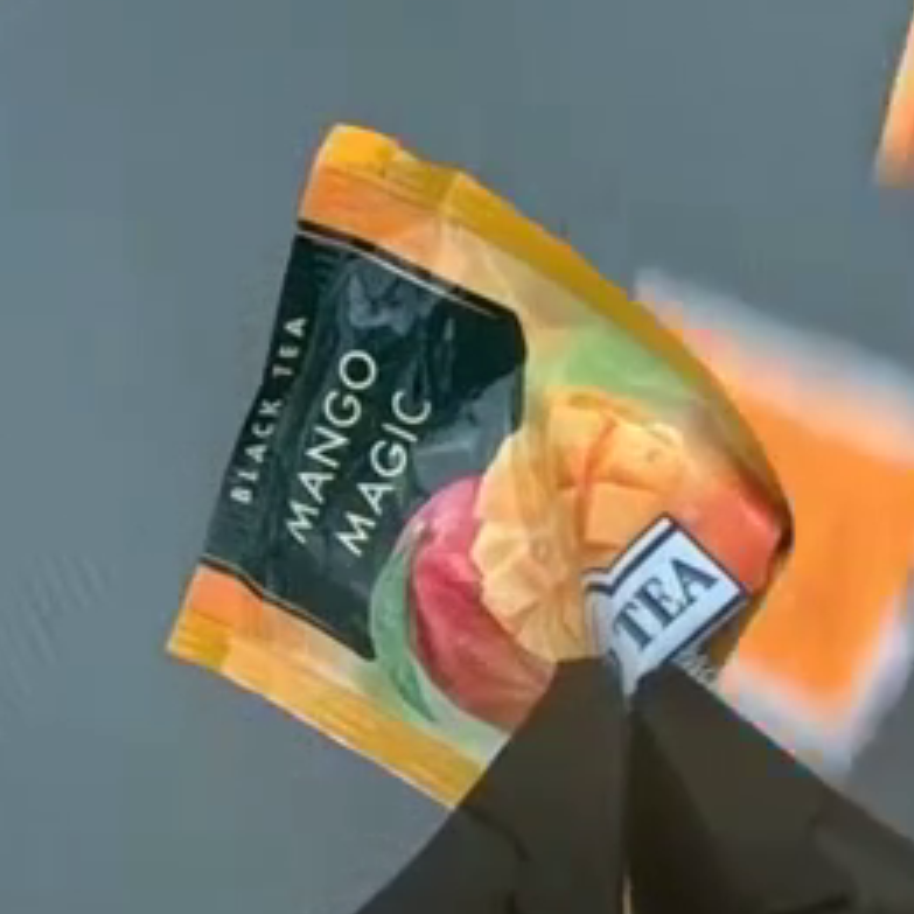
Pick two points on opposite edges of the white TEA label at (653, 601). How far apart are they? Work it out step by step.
Actual span ≈ 1.3 cm
Opposite edges: (617, 560), (700, 655)
Span in the image = √((700 − 617)² + (655 − 560)²) = 126 px
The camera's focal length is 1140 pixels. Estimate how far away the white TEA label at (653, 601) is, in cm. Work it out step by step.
Distance = focal length × actual span ÷ span in the image = 1140 × 1.3 ÷ 126 = 11.8 cm
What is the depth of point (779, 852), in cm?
6.8
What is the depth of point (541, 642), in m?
0.12
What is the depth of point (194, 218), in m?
0.28
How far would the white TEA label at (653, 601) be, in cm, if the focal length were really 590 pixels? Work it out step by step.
Distance = focal length × actual span ÷ span in the image = 590 × 1.3 ÷ 126 = 6.1 cm
